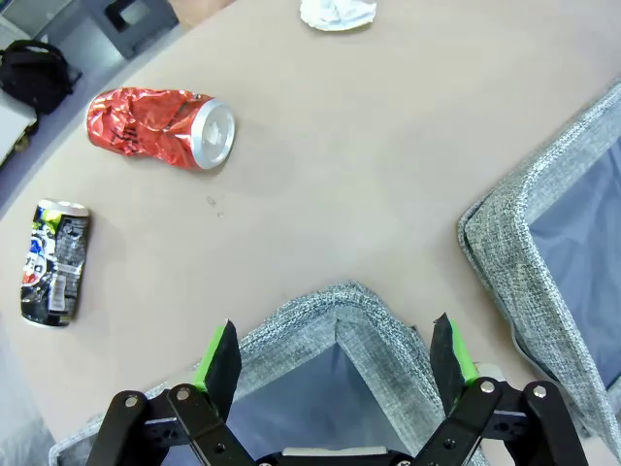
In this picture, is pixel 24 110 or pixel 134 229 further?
pixel 24 110

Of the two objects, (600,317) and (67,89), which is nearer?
(600,317)

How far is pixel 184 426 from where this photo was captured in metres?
0.084

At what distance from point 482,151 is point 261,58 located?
0.195m

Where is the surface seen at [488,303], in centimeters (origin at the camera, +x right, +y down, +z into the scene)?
(12.1, 4.5, 22.1)

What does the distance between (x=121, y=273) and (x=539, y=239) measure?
0.329 metres

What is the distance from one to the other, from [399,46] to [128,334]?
33.0 cm

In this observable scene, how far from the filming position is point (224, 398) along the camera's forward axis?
114 millimetres

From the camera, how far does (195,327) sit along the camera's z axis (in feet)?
0.835

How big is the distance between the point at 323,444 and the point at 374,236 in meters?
0.154

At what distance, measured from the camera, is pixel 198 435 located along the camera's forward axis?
0.262 ft

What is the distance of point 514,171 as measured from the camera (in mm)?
225

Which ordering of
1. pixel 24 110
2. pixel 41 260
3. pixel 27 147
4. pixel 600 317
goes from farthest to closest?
1. pixel 27 147
2. pixel 24 110
3. pixel 41 260
4. pixel 600 317

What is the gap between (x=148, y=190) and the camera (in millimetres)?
275

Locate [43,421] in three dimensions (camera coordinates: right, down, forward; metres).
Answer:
(-0.310, 0.210, 0.275)

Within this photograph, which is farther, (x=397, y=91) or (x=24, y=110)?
(x=24, y=110)

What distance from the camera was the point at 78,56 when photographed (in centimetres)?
147.7

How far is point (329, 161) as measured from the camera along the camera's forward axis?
0.251m

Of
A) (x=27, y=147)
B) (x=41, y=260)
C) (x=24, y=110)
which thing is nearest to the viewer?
(x=41, y=260)

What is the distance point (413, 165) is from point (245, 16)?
0.693 ft

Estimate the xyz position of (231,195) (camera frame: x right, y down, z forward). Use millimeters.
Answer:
(-63, -33, 261)

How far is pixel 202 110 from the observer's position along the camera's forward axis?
222 mm

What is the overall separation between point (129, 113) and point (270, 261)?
0.528 feet
